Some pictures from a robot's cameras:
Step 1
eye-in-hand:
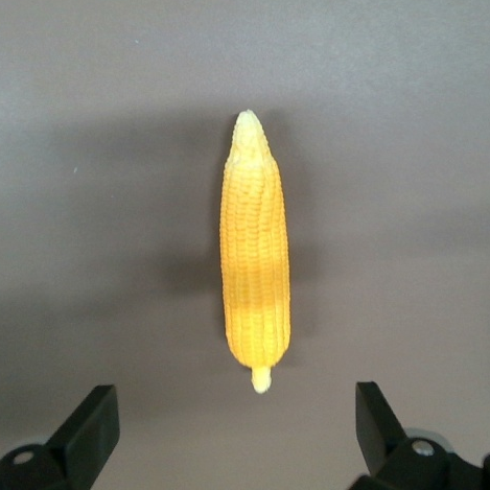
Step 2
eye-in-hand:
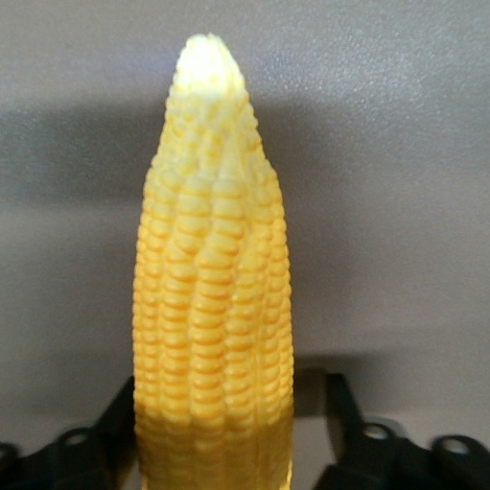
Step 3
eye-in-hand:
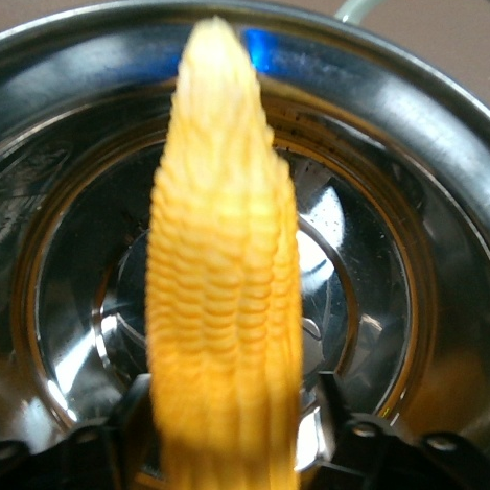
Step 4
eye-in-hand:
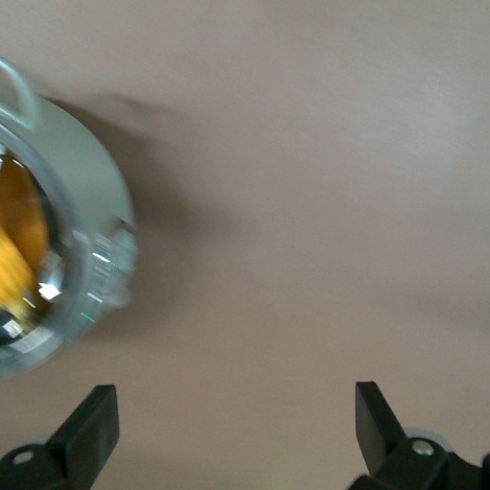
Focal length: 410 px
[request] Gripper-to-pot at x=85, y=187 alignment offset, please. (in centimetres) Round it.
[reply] left by 13, then up by 8
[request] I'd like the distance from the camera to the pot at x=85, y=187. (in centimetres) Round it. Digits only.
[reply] 33
